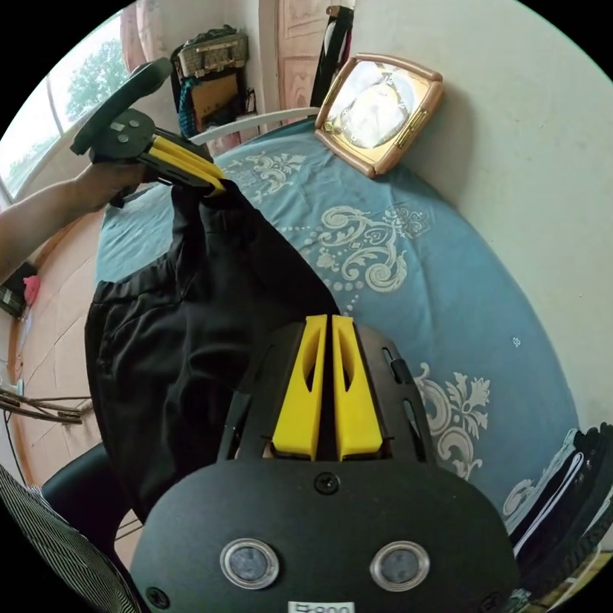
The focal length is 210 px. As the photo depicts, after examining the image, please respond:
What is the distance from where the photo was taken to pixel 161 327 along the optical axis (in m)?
0.303

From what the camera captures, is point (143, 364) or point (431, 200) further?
point (431, 200)

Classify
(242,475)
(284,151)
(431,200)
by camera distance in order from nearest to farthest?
(242,475)
(431,200)
(284,151)

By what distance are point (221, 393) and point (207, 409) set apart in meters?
0.031

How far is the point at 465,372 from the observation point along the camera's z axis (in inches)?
10.75

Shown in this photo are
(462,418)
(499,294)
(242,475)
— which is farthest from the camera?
(499,294)

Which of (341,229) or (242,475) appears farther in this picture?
(341,229)

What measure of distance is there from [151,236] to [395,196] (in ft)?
1.988

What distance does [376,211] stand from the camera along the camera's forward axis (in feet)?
1.383

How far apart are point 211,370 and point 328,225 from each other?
340 mm

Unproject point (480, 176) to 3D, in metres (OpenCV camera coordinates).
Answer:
(0.387, -0.312, 0.319)

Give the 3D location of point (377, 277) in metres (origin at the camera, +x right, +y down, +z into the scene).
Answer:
(0.125, -0.052, 0.354)

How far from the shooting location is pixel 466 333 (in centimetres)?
29.9

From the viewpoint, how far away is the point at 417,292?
33.6cm

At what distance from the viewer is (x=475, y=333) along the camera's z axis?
0.297 metres

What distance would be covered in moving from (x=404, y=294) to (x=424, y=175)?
399mm

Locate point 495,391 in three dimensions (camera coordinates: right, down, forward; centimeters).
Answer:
(33.5, 14.6, 25.1)

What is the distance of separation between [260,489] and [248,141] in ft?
2.839

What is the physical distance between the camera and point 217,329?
0.948 feet

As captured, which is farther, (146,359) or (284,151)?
(284,151)

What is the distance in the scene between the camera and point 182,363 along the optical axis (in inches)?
10.84

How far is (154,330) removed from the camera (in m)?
0.299

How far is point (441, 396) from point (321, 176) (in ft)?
1.811
